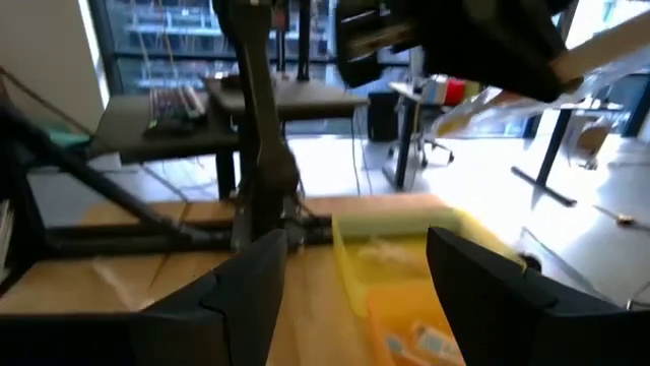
1. Which of the spot at pixel 511,232 and the spot at pixel 271,145 is at the greater distance from the camera?
spot at pixel 511,232
2. What's the depth of the spot at pixel 614,319 in this frame? [inches]
1.7
3. Depth of the spot at pixel 490,240 from the viewer? [inches]
21.3
4. Work out how far the spot at pixel 423,94 is from the camera's viewpoint. [inches]
88.0
